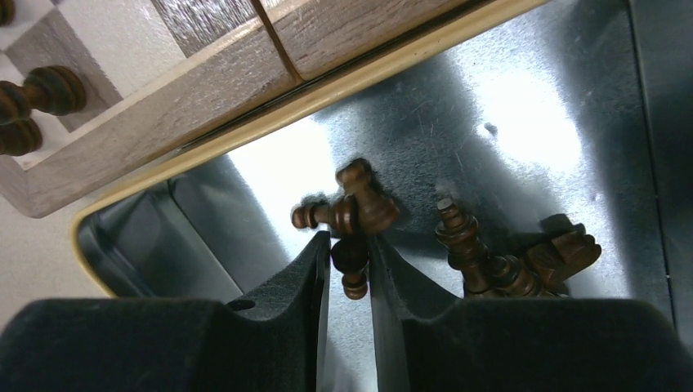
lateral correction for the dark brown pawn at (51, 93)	0.094 m left
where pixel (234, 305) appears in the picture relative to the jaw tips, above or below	below
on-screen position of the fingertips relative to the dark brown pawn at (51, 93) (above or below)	below
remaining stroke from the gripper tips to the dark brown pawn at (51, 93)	0.015 m
